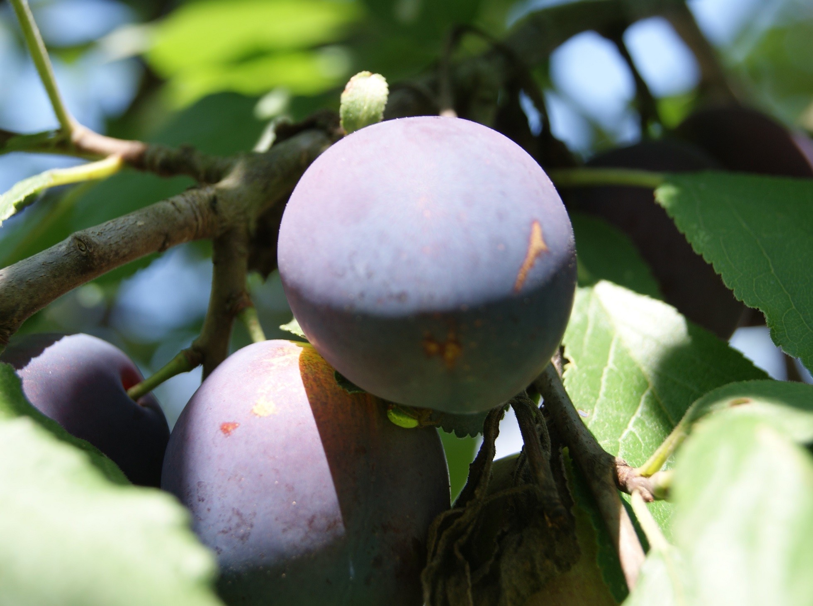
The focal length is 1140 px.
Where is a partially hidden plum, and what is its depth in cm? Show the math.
Pixel: (429, 263)
Opposite edges: (320, 158), (541, 368)
Span in the image = sqrt((541 - 320)**2 + (368 - 158)**2) = 305 px
Actual span ~ 3.7 cm
Depth = focal length * actual span / span in the image = 1140 * 3.7 / 305 = 13.8 cm
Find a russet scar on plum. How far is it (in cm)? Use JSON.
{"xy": [531, 254], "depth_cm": 13.6}
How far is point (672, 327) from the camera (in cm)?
20.1
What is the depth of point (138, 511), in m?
0.124
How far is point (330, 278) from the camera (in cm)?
13.7
